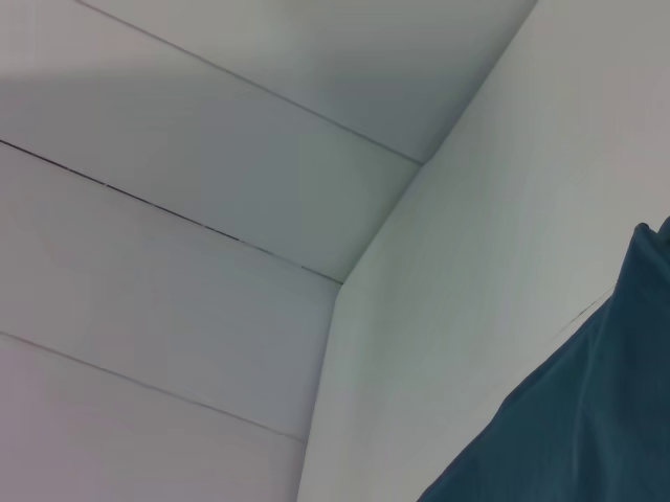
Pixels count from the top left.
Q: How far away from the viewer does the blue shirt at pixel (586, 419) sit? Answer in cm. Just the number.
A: 44.3
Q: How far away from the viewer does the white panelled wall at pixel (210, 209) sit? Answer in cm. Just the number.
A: 132.6
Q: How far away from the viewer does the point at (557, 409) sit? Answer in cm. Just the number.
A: 48.2
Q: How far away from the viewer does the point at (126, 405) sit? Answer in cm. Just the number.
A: 106.7
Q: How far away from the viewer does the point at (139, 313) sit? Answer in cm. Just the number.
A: 118.4
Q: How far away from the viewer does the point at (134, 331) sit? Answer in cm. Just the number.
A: 115.7
